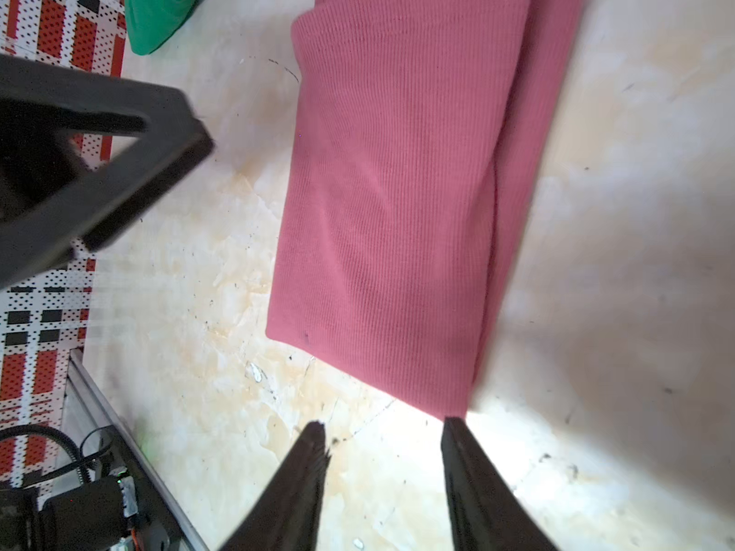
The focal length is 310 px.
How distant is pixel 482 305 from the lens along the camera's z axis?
0.431 feet

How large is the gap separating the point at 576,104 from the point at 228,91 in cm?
28.1

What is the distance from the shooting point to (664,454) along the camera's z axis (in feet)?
0.337

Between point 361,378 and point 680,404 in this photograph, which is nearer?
point 680,404

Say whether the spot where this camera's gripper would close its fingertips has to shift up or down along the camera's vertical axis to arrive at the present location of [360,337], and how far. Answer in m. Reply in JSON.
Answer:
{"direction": "up", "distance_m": 0.021}

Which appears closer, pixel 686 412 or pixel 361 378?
pixel 686 412

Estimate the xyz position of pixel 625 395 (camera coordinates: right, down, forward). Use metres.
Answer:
(0.095, 0.041, 0.109)

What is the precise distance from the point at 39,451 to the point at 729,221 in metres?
0.841

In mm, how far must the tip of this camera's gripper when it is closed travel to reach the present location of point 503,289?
80

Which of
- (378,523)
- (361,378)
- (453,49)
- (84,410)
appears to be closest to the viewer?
(453,49)

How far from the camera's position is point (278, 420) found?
0.739 ft

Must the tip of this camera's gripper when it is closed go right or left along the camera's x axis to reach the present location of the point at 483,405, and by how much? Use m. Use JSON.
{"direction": "right", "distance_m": 0.049}

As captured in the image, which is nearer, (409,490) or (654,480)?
(654,480)

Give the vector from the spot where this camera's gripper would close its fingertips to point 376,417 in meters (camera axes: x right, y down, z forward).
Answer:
(0.001, 0.026, 0.080)

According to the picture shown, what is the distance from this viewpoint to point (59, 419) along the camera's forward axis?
0.551 m

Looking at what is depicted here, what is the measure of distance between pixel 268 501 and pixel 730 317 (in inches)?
5.66

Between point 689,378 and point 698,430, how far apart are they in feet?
0.053

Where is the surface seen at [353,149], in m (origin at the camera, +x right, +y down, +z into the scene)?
(-0.006, -0.058, 0.151)

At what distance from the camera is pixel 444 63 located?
12.5 centimetres

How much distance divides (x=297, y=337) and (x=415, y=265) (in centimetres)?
8.5

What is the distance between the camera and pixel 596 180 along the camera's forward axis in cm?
11.6

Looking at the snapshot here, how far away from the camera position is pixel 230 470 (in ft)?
0.846

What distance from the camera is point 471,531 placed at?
72mm

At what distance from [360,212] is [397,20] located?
0.259 ft

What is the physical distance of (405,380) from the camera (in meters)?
0.139

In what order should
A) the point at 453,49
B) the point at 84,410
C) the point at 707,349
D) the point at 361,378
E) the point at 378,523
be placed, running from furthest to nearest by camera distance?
1. the point at 84,410
2. the point at 378,523
3. the point at 361,378
4. the point at 453,49
5. the point at 707,349

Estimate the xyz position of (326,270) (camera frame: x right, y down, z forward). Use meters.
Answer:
(-0.021, -0.002, 0.164)
